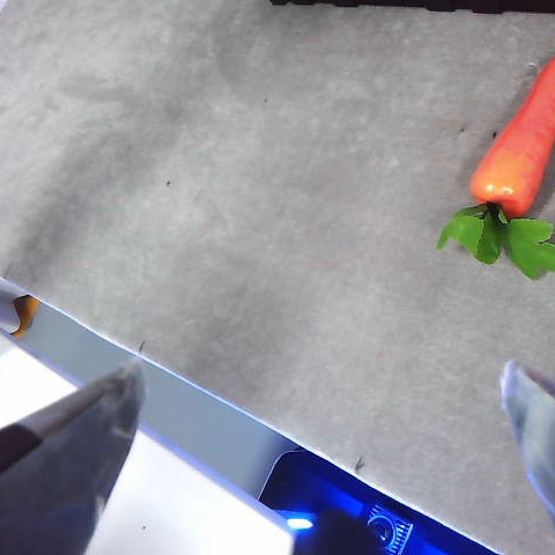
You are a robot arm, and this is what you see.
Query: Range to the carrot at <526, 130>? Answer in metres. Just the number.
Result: 0.335
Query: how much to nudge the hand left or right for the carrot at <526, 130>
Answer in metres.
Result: 0.127 to the right
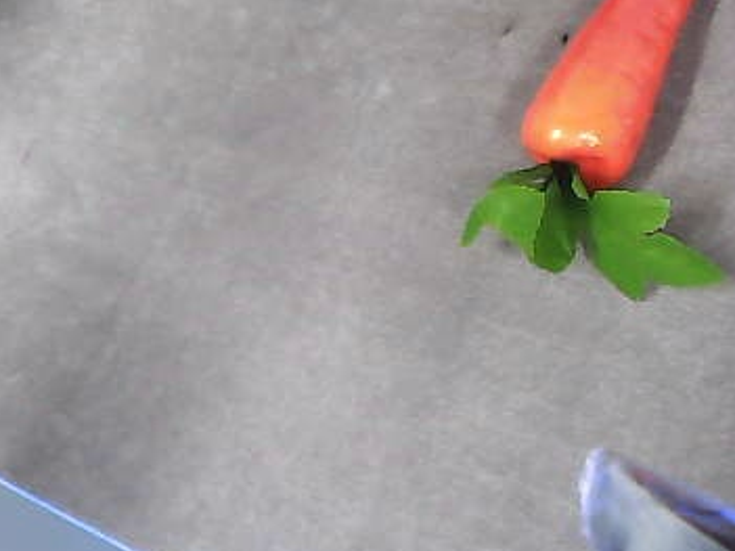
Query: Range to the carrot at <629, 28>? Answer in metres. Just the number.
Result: 0.335
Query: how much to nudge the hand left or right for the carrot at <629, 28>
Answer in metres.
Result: 0.128 to the right
